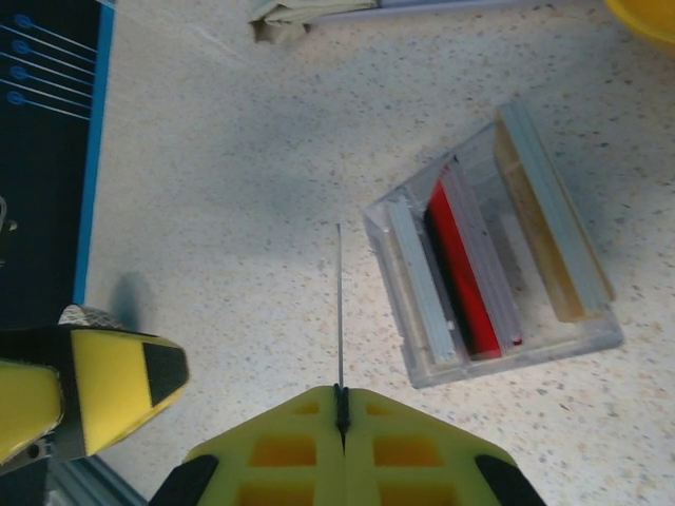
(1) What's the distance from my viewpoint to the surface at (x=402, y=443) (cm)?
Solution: 7.1
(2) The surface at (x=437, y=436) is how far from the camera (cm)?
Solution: 6.9
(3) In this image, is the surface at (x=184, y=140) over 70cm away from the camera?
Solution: no
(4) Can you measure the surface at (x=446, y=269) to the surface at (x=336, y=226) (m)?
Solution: 0.124
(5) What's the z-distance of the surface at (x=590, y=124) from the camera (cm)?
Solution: 21.0
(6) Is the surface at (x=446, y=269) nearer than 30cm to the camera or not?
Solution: yes
